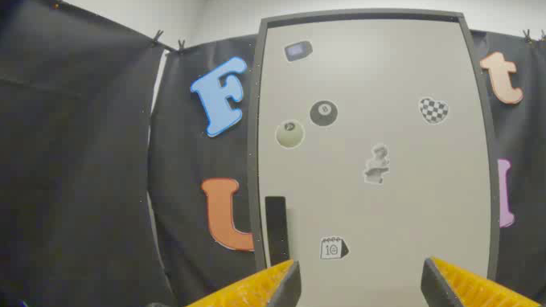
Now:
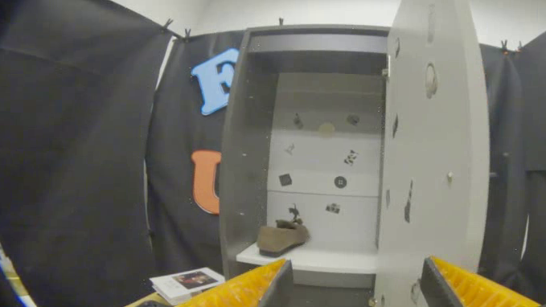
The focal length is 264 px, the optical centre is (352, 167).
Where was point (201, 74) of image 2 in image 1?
[202, 89]
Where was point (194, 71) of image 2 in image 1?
[193, 86]
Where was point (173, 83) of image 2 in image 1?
[170, 103]
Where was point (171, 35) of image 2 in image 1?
[163, 49]
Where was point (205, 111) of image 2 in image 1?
[211, 132]
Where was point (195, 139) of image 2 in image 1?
[204, 165]
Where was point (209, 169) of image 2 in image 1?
[224, 200]
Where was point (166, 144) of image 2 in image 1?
[171, 167]
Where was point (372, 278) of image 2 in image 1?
hidden
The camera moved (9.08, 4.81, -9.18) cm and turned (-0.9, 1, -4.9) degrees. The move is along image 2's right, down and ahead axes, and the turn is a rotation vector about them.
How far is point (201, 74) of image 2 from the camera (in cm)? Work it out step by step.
Match in image 1: (202, 89)
Lens distortion: too large to triangulate
Estimated depth ~ 111.0 cm
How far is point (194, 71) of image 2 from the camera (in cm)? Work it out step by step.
Match in image 1: (193, 86)
Lens distortion: too large to triangulate
Estimated depth ~ 111.2 cm
